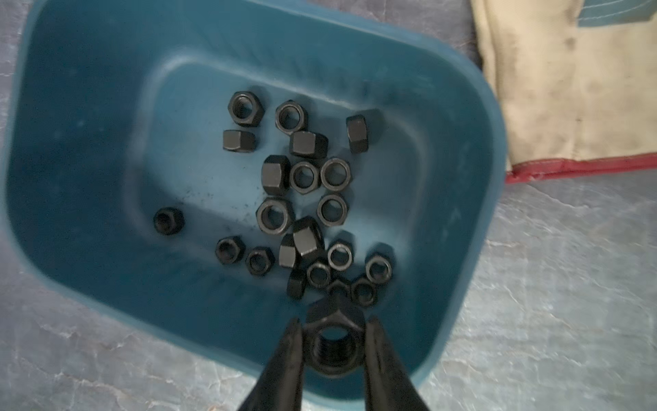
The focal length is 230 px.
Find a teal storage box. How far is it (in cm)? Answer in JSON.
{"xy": [131, 72], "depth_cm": 15.9}
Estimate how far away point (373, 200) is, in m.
0.161
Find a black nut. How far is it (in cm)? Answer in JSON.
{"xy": [167, 219], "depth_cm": 17.5}
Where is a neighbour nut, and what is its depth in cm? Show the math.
Position in the image: (309, 144)
Opposite edges: (290, 141), (327, 148)
Size in the image = √((327 − 290)² + (148 − 141)²) = 38 px
Real size ≈ 2.4 cm
Depth = focal length × real size ÷ size in the image = 230 × 2.4 ÷ 38 = 14.5 cm
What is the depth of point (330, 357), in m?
0.089
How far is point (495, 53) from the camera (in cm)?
14.3
